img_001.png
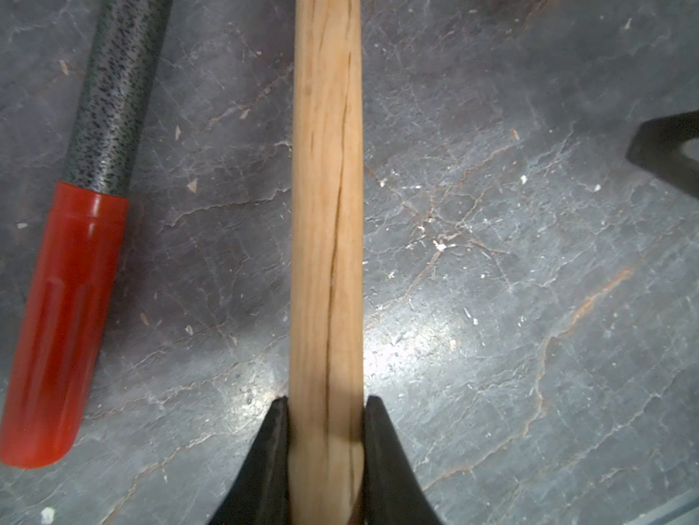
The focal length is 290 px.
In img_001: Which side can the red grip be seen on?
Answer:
left
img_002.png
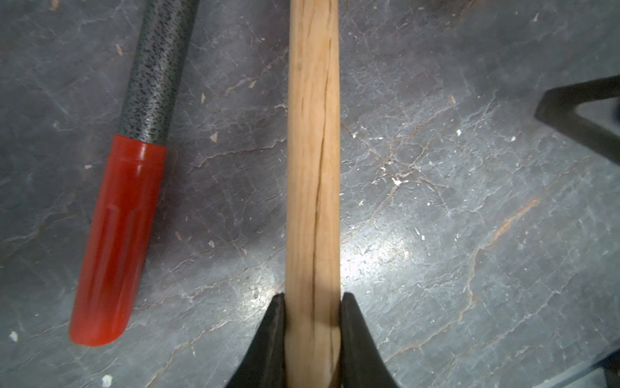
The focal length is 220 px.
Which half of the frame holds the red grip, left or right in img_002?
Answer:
left
